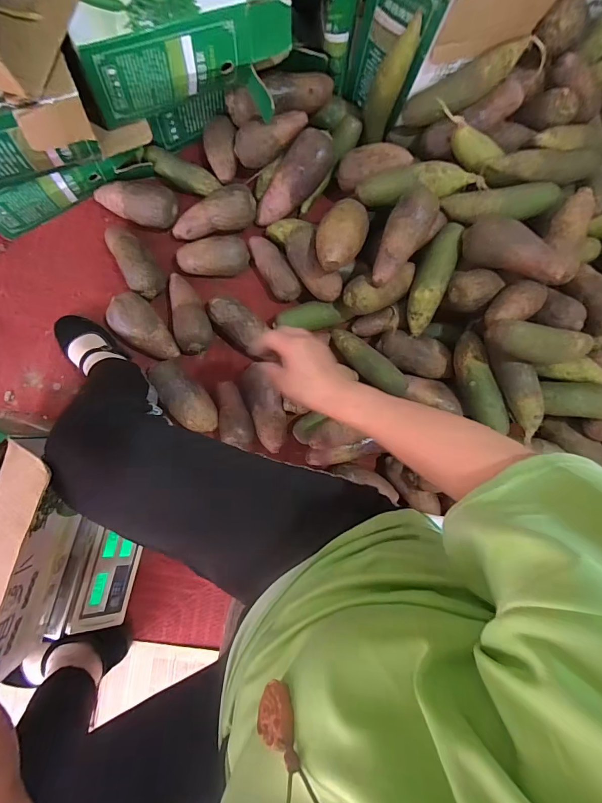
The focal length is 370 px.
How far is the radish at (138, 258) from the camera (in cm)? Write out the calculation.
Edge pixels: (113, 225), (155, 297)
Physical span ≈ 16.3 cm
Span in pixels = √((155 - 113)² + (297 - 225)²) = 83 px
Distance = focal length · physical span / span in pixels = 370 · 16.3 / 83 = 72.7 cm
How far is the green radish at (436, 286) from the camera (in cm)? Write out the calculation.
Edge pixels: (456, 223), (410, 333)
Physical span ≈ 21.7 cm
Span in pixels = √((456 - 410)² + (333 - 223)²) = 119 px
Distance = focal length · physical span / span in pixels = 370 · 21.7 / 119 = 67.5 cm
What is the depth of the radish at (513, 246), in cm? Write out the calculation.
Edge pixels: (463, 235), (579, 264)
Physical span ≈ 19.6 cm
Span in pixels = √((579 - 463)² + (264 - 235)²) = 120 px
Distance = focal length · physical span / span in pixels = 370 · 19.6 / 120 = 60.4 cm
